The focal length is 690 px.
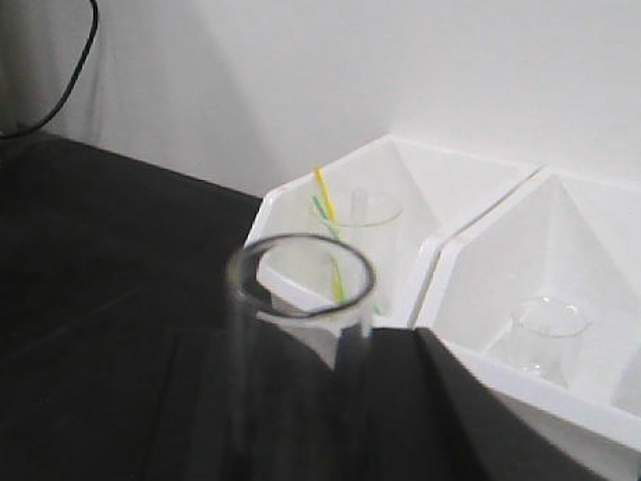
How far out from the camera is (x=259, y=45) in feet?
2.495

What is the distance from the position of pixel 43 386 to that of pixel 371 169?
34.0 cm

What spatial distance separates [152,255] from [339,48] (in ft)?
0.980

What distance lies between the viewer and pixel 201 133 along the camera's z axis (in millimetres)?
872

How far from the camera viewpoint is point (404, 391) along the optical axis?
0.098m

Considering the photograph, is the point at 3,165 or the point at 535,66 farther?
the point at 3,165

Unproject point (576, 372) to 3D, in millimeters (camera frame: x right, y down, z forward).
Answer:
(190, 98, 536)

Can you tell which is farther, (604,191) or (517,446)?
(604,191)

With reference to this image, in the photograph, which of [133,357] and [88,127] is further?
[88,127]

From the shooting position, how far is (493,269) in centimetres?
51.8

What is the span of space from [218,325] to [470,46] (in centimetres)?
33.8

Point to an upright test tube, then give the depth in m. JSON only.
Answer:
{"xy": [294, 370], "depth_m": 0.097}

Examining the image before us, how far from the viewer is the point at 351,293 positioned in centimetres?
11.0

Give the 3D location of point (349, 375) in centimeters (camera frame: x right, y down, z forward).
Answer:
(0.4, 1.9, 9.9)

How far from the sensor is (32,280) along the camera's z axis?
69.4cm

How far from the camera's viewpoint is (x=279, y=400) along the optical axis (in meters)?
0.096

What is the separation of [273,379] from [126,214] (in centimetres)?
76.9

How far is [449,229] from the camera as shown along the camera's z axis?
19.96 inches
